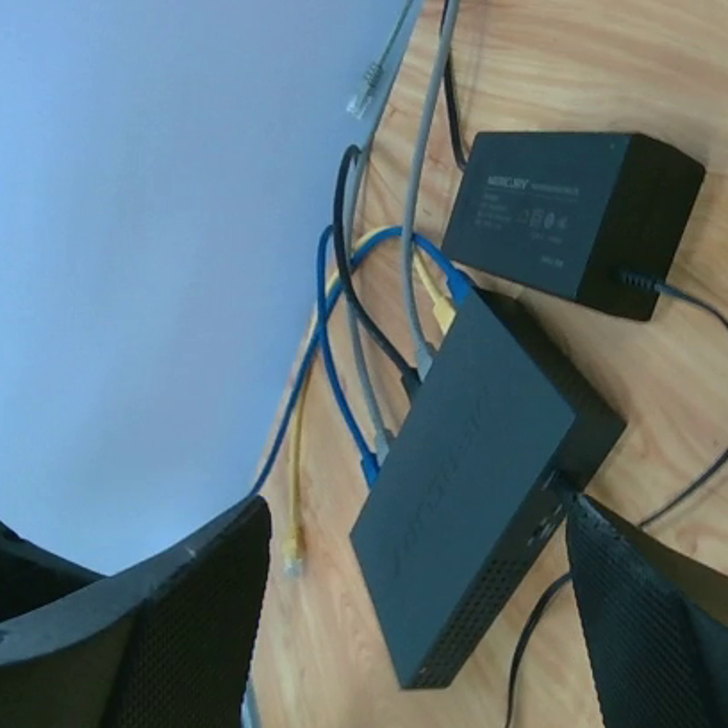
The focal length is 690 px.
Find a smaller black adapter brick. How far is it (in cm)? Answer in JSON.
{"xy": [575, 211], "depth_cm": 24.0}
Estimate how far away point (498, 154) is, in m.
0.290
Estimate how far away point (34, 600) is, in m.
0.280
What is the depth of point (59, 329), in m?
0.555
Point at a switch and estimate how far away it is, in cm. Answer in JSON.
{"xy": [477, 479], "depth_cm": 28.6}
